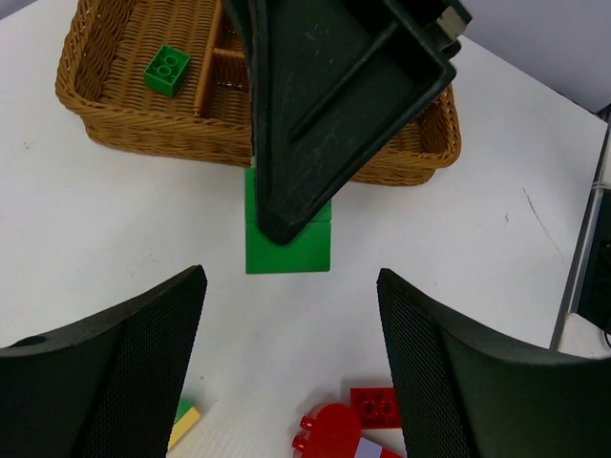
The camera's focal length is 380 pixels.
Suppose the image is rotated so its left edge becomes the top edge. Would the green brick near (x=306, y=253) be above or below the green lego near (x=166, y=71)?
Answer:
below
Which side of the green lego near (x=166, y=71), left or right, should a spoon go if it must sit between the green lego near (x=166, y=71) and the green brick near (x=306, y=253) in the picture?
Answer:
right
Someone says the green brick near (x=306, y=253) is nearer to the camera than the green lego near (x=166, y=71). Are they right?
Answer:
yes
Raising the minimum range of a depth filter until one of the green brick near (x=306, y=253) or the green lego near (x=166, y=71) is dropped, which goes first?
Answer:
the green brick
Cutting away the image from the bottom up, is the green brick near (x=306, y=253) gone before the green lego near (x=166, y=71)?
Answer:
yes
